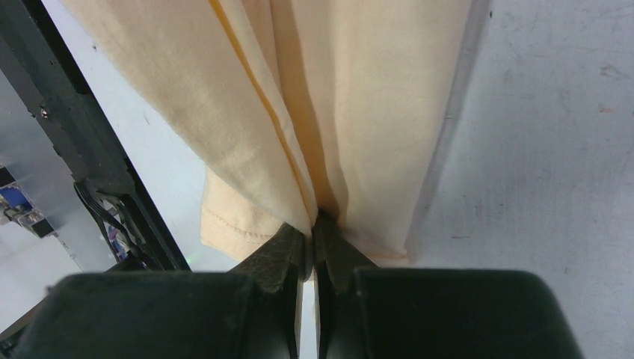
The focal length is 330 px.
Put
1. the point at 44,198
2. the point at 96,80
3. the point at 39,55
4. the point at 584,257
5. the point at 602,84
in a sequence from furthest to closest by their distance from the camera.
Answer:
the point at 44,198, the point at 39,55, the point at 96,80, the point at 584,257, the point at 602,84

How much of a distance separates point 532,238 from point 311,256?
73 mm

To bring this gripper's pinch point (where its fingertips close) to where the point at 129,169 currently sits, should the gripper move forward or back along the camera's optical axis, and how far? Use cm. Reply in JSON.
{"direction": "forward", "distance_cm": 12.6}

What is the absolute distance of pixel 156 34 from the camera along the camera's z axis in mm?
73

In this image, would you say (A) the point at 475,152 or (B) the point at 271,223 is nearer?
(A) the point at 475,152

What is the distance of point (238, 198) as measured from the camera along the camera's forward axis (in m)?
0.145

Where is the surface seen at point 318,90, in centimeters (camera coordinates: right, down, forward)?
(0.1, -2.9, 10.7)

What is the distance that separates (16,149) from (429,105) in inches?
23.32

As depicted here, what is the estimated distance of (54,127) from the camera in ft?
1.002

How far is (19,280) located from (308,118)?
92.98 inches

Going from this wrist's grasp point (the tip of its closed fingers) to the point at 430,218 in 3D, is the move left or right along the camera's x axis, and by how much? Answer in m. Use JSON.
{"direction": "right", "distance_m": 0.045}

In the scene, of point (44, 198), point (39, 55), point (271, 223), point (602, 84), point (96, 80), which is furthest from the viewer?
point (44, 198)

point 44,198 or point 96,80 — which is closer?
point 96,80

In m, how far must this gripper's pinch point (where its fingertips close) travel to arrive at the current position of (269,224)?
0.019

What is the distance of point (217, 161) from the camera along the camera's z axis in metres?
0.092

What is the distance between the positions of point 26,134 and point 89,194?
13.6 centimetres

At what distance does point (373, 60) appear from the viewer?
0.289ft

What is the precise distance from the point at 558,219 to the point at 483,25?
5.9 centimetres

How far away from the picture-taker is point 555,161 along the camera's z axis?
86 mm

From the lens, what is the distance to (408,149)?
100 millimetres

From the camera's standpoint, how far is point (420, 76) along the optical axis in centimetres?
8.5

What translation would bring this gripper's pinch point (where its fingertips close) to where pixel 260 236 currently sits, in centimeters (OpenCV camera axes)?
(-2.3, 1.0, 1.0)

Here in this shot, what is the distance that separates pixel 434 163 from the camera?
10.6 centimetres

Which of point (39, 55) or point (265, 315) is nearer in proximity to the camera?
point (265, 315)

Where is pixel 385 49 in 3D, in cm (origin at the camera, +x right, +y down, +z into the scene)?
(1.9, -3.4, 8.5)

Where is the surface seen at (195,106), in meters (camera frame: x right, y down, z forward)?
(-0.030, -0.019, 0.083)

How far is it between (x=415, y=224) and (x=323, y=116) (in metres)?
0.054
